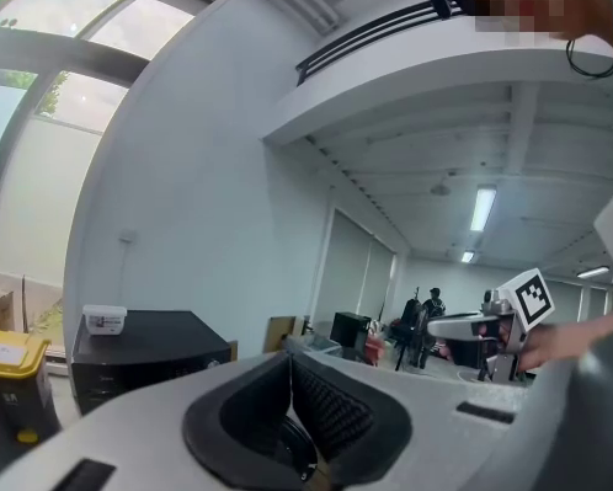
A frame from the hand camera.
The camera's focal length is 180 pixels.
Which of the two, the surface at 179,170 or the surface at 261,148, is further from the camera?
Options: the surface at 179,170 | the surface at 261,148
the surface at 261,148
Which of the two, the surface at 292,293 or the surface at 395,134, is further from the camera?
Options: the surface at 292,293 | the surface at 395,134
the surface at 292,293
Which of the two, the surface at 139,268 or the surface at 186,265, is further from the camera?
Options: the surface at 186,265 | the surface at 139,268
the surface at 186,265
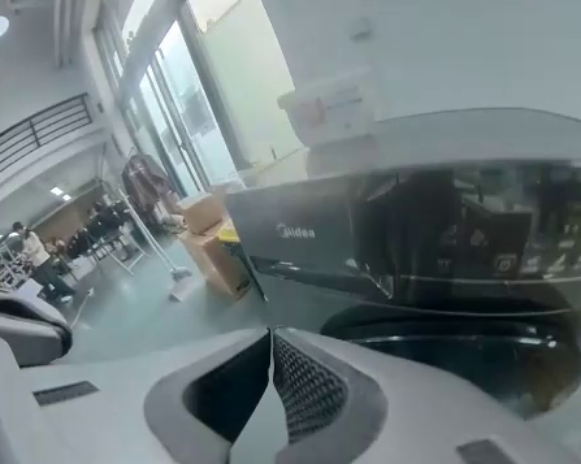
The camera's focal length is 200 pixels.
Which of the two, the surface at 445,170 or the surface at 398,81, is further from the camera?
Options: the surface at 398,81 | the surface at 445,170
the surface at 398,81
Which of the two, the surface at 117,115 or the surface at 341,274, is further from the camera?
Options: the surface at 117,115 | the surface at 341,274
the surface at 117,115
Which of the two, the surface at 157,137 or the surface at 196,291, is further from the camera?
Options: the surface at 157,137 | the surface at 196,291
the surface at 157,137
